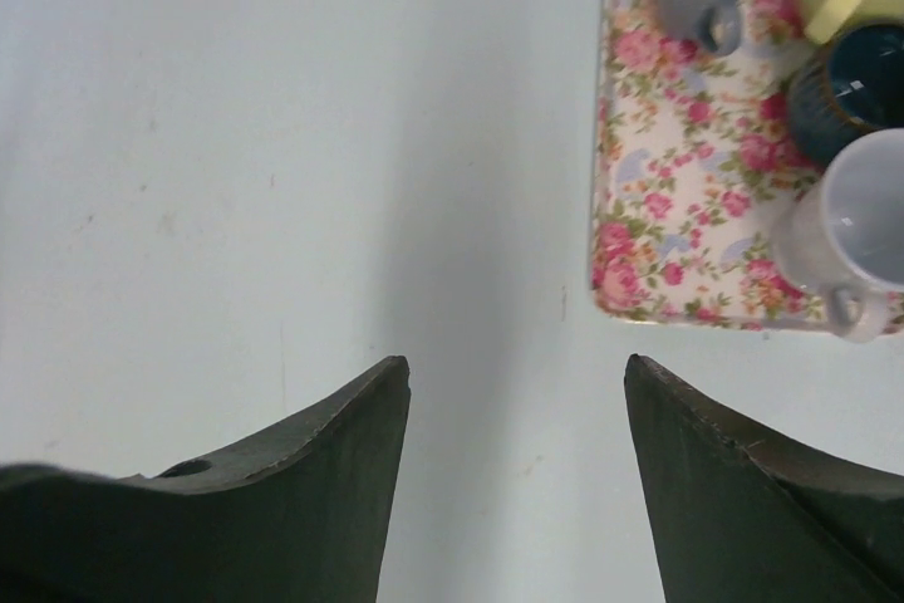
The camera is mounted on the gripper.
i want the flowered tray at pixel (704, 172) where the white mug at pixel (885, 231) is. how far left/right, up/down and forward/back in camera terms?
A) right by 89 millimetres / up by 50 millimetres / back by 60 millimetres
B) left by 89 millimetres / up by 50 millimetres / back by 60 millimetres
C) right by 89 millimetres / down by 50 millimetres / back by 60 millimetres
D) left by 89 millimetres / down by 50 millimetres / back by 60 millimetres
C
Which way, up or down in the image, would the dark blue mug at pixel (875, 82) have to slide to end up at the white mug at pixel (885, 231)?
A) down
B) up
A
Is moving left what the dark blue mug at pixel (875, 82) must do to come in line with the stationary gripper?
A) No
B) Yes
B
